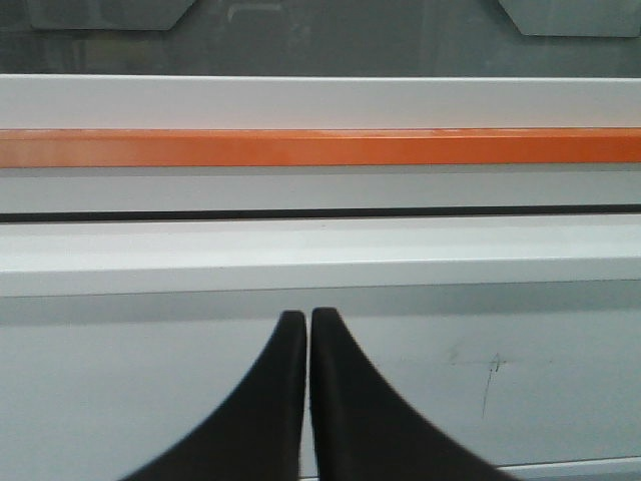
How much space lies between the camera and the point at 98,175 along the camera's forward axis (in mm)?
351

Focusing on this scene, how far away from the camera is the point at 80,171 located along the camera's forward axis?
349 millimetres

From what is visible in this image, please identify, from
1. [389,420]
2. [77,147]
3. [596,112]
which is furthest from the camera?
[596,112]

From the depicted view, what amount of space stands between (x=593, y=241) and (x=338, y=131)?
203mm

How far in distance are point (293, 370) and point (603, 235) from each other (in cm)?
35.6

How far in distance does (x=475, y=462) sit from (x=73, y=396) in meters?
0.37

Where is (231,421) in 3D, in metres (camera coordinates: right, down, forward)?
(-0.011, 0.029, 0.072)

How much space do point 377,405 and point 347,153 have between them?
0.28 meters

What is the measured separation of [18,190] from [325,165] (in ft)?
0.71

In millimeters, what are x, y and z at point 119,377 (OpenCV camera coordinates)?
(-136, 114, 362)

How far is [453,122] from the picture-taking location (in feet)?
1.19

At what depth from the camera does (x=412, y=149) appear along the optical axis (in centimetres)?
34.8

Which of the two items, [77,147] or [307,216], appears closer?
[77,147]

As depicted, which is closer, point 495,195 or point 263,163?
point 263,163

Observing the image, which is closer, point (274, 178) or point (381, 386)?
point (381, 386)

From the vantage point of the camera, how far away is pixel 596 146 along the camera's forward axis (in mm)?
357

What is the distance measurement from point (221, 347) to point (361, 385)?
0.957ft

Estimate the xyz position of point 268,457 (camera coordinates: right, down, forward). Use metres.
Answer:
(-0.005, 0.029, 0.062)

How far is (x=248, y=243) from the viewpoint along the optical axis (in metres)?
0.34

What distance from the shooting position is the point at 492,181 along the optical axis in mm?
376

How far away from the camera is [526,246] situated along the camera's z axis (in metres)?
0.35

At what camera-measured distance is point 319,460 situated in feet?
0.32

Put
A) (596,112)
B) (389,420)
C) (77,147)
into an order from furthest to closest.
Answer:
(596,112)
(77,147)
(389,420)
